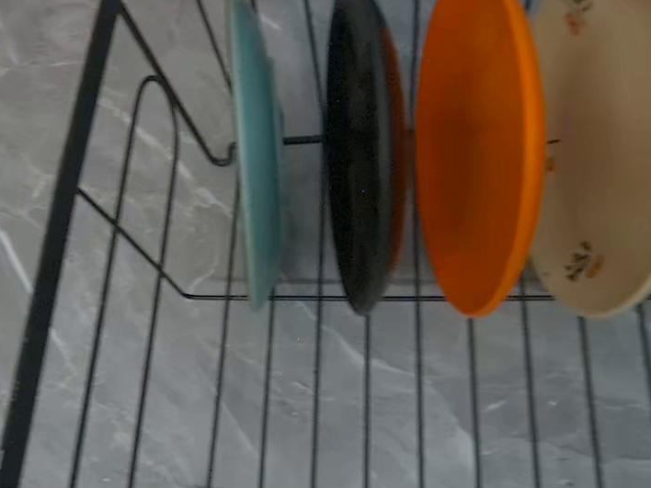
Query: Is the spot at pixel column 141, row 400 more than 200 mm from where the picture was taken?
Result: Yes
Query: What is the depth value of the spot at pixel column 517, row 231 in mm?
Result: Somewhere near 250 mm.
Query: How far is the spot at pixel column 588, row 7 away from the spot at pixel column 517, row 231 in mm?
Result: Roughly 126 mm.
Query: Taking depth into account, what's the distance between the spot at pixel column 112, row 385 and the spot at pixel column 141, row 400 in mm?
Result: ~22 mm
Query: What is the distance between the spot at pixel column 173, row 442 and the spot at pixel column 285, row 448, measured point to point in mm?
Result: About 66 mm.
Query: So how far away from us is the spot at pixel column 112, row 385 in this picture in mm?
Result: It's about 360 mm away.
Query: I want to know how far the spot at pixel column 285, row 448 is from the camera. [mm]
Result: 337 mm, roughly.
